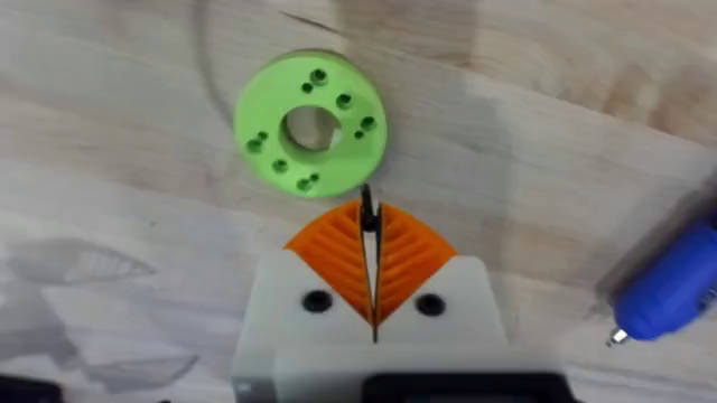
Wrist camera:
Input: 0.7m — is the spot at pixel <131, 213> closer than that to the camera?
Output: Yep
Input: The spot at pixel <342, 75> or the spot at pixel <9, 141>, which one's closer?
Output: The spot at pixel <342, 75>
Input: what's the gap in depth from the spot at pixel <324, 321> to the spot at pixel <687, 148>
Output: 0.141m
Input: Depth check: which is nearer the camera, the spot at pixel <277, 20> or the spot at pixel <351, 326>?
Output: The spot at pixel <351, 326>
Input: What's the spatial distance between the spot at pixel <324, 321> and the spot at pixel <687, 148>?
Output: 0.277m
